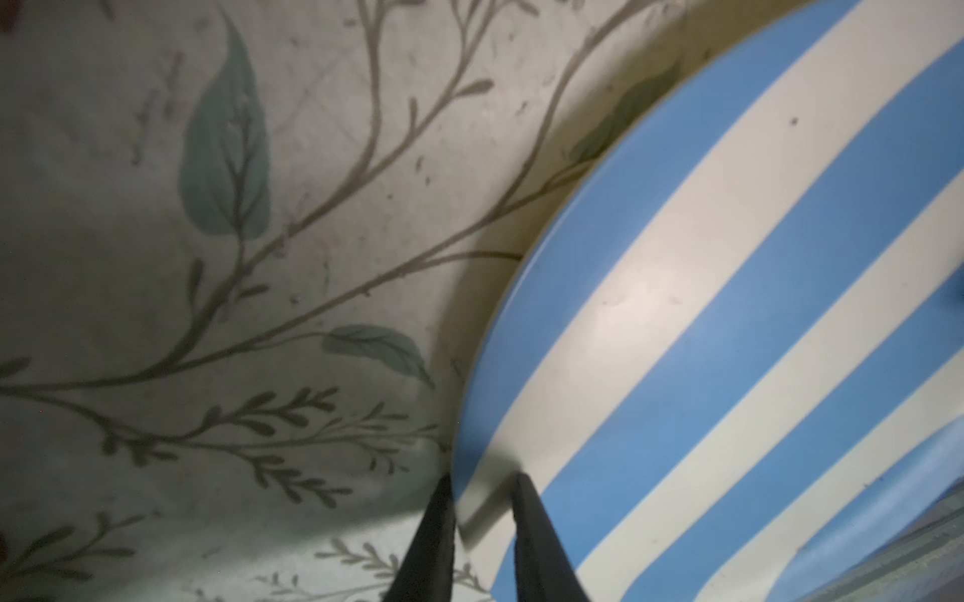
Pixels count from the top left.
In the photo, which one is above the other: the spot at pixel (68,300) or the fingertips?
the spot at pixel (68,300)
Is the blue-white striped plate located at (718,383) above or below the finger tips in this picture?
above
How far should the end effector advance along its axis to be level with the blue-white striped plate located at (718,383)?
around 1.3 cm
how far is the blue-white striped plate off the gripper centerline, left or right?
right 6.7 cm
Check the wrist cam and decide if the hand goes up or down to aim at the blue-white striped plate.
up
